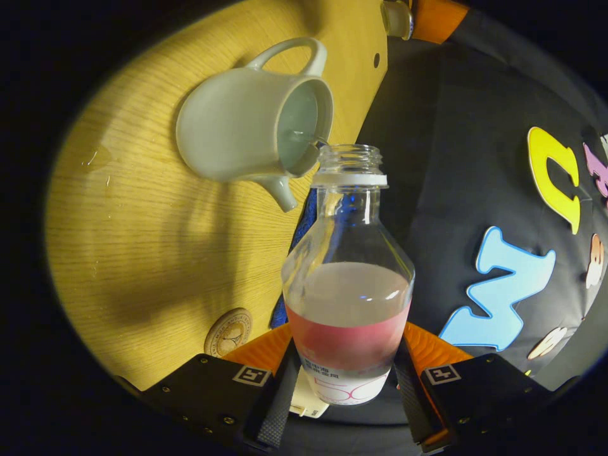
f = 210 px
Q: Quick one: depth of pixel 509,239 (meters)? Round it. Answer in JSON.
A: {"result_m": 0.27}
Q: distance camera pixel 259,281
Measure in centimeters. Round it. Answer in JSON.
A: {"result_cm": 26}
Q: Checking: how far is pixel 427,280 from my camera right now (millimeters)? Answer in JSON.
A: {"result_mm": 352}
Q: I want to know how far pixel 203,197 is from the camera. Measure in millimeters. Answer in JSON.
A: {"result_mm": 141}
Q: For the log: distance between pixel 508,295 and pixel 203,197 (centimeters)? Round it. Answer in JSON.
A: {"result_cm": 62}
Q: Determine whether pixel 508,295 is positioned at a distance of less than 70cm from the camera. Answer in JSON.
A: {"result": true}
